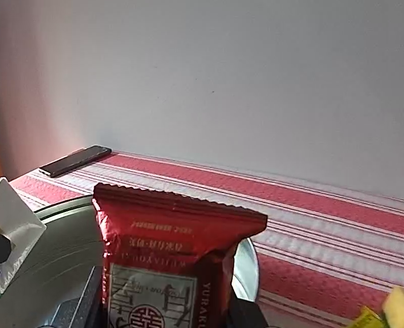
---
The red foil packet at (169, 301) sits 86 mm from the camera.
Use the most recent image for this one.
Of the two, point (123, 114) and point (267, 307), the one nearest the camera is point (267, 307).
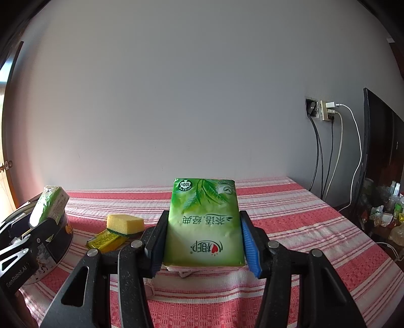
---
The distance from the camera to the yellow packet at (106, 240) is 214 mm.
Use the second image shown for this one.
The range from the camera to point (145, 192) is 504 mm.
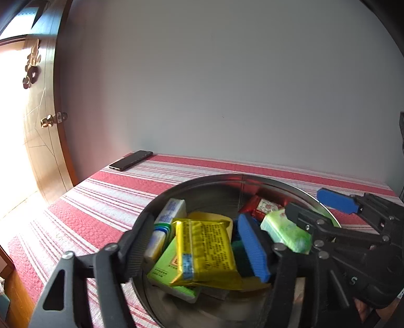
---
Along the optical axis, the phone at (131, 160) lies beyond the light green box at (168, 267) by 358 mm.
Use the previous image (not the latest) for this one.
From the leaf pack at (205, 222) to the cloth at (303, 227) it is 258 mm.
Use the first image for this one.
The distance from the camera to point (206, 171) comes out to 554 mm.
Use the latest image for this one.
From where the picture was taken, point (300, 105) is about 378 mm away.
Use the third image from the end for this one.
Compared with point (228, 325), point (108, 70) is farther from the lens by 482 mm.
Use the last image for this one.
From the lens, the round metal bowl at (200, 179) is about 256 mm away.
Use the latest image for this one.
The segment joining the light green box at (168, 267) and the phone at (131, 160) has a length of 422 mm.
